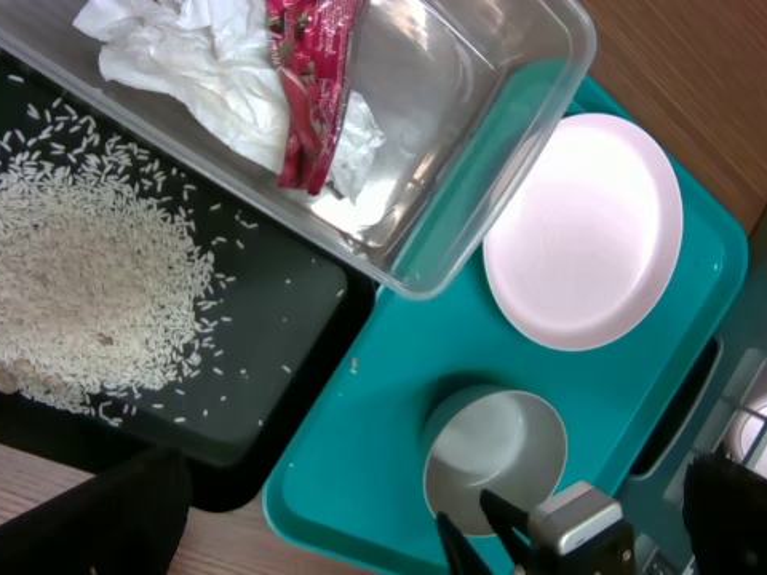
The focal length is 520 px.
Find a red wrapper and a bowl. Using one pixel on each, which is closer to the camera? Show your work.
Red wrapper: pixel (312, 24), depth ≈ 28.4 cm
Bowl: pixel (496, 449), depth ≈ 44.3 cm
Comparison: 28.4 < 44.3
Closer to the camera: red wrapper
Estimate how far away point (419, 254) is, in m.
0.342
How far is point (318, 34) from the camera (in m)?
0.285
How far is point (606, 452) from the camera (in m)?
0.491
